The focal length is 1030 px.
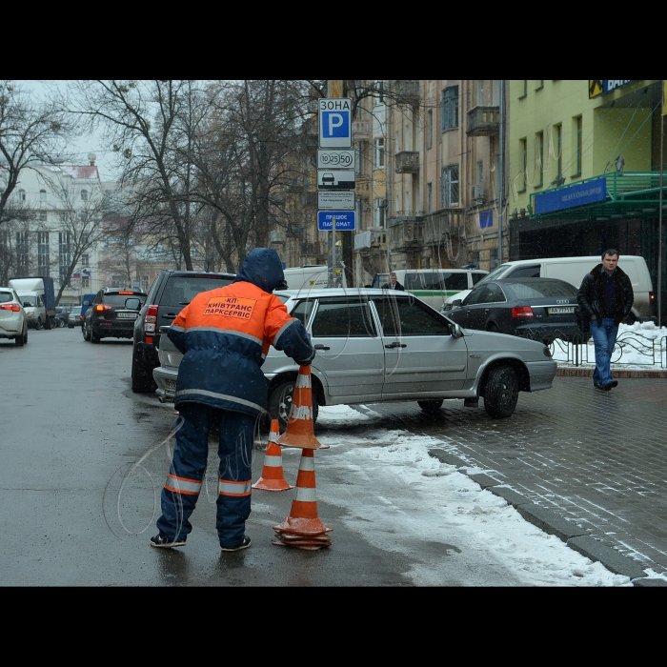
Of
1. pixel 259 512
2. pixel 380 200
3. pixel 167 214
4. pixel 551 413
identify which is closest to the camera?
pixel 259 512

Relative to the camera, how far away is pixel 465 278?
27.7m

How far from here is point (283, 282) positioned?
6223 millimetres

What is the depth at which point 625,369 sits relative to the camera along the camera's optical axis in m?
16.8

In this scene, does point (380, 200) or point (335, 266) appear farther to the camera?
point (380, 200)

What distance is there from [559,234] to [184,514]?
29.1 metres

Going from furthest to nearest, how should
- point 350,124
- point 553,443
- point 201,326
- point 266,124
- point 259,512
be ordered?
point 266,124 > point 350,124 > point 553,443 > point 259,512 > point 201,326

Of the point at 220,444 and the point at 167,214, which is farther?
the point at 167,214

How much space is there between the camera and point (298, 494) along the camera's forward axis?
637 cm

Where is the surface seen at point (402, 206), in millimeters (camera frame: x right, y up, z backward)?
(3437, 6329, -51312)

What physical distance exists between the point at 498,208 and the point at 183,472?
1251 inches

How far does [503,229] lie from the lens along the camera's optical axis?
1438 inches

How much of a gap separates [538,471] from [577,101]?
25.1m

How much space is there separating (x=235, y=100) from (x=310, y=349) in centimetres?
3330

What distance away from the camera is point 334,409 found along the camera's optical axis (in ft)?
43.2

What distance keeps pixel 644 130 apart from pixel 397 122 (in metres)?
25.1

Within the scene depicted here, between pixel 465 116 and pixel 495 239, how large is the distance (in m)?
6.71

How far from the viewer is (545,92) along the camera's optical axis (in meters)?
34.6

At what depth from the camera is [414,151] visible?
48.1 metres

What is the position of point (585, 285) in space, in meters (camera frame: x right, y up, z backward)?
(3.50, 0.67, -14.34)

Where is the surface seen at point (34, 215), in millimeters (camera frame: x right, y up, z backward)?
(-18445, 7266, -63688)

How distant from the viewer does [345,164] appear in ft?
50.5

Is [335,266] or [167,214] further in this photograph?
[167,214]
